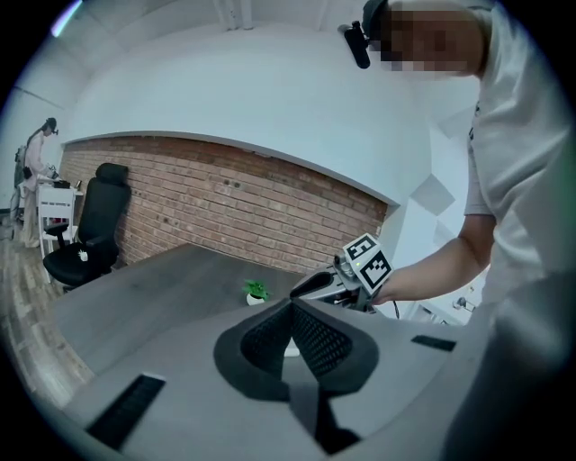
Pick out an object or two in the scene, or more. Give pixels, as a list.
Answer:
- black office chair [91,239]

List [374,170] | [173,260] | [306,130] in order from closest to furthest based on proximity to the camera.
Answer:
[173,260]
[306,130]
[374,170]

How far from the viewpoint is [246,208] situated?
815 mm

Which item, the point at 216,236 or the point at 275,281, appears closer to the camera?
the point at 275,281

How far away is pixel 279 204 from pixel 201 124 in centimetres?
69.7

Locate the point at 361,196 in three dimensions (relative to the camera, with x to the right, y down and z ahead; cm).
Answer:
(51.7, -23.9, 87.2)

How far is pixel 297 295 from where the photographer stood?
26.6 cm

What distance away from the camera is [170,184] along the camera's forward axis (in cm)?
74.8

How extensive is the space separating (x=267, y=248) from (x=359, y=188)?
70.9cm

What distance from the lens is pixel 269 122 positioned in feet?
2.097

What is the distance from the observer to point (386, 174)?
729mm

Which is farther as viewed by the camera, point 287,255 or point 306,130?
point 287,255

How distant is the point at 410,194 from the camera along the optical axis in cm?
69.0

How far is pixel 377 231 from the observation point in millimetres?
914

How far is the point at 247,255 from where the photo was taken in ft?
2.776

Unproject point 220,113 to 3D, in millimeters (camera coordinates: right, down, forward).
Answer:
(-393, -690, 607)

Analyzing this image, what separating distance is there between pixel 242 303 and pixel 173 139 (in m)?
1.183

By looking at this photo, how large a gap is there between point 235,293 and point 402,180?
1.185 m
